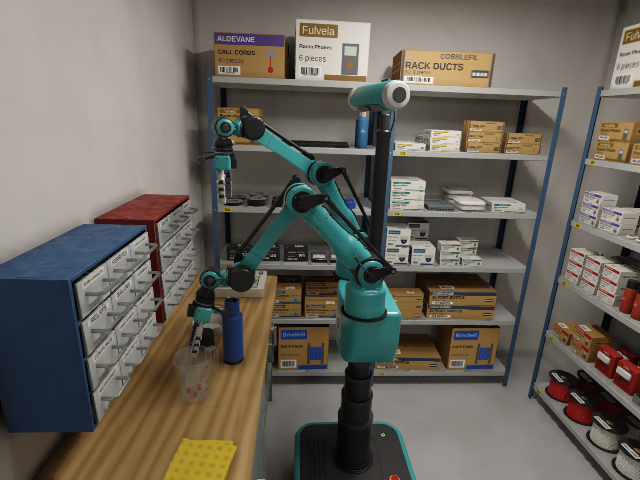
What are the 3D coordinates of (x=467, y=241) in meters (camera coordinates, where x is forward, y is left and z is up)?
(2.608, -0.973, -0.010)

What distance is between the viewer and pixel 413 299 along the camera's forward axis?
2615 mm

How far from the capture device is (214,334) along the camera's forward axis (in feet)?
5.47

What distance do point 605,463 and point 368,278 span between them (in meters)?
1.81

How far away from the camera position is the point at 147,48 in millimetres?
1714

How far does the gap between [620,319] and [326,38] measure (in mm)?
2086

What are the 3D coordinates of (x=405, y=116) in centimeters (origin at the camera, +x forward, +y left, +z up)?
(264.9, -57.3, 82.8)

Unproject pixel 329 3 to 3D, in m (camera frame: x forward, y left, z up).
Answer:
(2.429, -0.058, 1.453)

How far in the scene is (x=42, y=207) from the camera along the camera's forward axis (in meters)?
1.03

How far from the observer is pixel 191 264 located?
1730 mm

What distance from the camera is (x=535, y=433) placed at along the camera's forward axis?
2.40 m

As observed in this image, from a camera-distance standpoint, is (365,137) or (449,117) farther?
(449,117)

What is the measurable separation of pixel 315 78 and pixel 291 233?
109.1 centimetres

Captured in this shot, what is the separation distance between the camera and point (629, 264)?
2.11 meters

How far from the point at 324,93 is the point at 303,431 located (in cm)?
202.0

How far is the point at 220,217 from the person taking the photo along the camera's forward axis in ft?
9.14

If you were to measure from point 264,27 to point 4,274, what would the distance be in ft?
7.09

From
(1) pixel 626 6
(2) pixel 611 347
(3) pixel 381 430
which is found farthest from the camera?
(1) pixel 626 6

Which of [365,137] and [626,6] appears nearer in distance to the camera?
[365,137]

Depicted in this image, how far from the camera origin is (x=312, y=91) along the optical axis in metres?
2.56

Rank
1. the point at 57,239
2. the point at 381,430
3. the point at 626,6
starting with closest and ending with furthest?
the point at 57,239, the point at 381,430, the point at 626,6

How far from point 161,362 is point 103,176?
2.317ft
